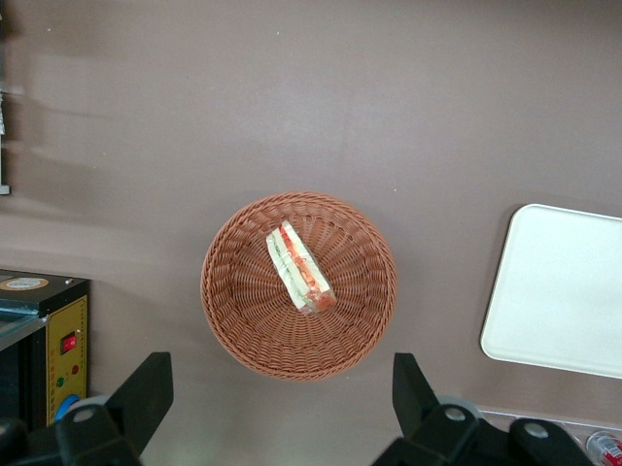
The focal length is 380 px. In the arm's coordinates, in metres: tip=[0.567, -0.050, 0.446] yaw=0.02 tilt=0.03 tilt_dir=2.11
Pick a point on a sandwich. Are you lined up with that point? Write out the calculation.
Sandwich: pixel (299, 270)
Where the gripper would land: (308, 233)
Gap right in the picture ≈ -0.011 m
Gap up in the picture ≈ -0.040 m
Picture right, in the arm's axes = (cos(yaw), sin(yaw)) = (cos(0.02), sin(0.02)) = (1.000, 0.020)
Picture up, in the arm's axes = (-sin(yaw), cos(yaw)) = (-0.020, 1.000)
Move = gap right × picture right + gap up × picture up = -0.011 × (1.000, 0.020) + (-0.040) × (-0.020, 1.000) = (-0.010, -0.040) m
Goal = tip + move = (0.567, -0.050) + (-0.010, -0.040) = (0.557, -0.090) m
Distance to move = √((-0.010)² + (-0.040)²) = 0.041 m
Lined up (within 0.02 m)? 0.041 ≥ 0.02, so no
